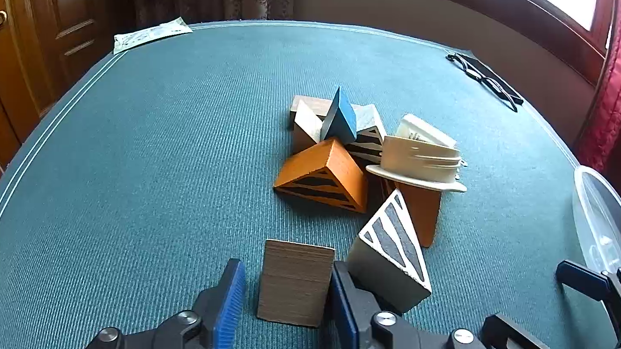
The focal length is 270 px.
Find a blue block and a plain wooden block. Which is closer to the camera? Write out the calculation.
Blue block: at (341, 118), depth ~ 14.8 cm
Plain wooden block: at (295, 280), depth ~ 10.8 cm
Comparison: 10.8 < 14.8
Closer to the camera: plain wooden block
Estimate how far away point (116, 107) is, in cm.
22.6
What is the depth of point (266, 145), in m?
0.190
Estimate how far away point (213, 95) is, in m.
0.237
